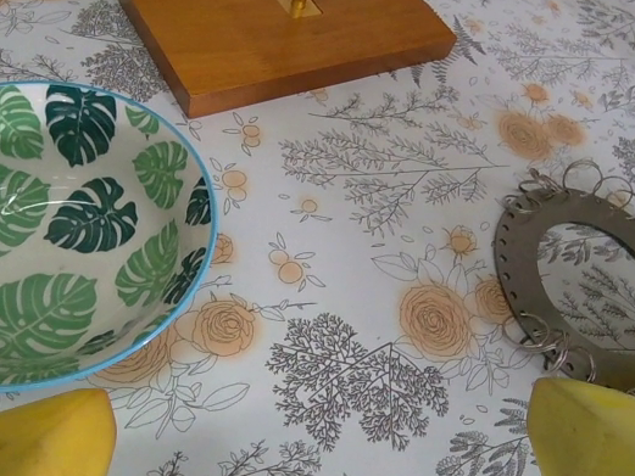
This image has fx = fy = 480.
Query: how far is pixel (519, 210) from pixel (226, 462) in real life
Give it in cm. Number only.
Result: 22.3
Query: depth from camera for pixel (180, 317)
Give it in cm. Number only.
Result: 21.0
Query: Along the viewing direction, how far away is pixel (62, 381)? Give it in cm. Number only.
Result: 13.7
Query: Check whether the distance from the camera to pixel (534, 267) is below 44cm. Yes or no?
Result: yes
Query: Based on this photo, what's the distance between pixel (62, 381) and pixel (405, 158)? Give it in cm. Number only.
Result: 22.5
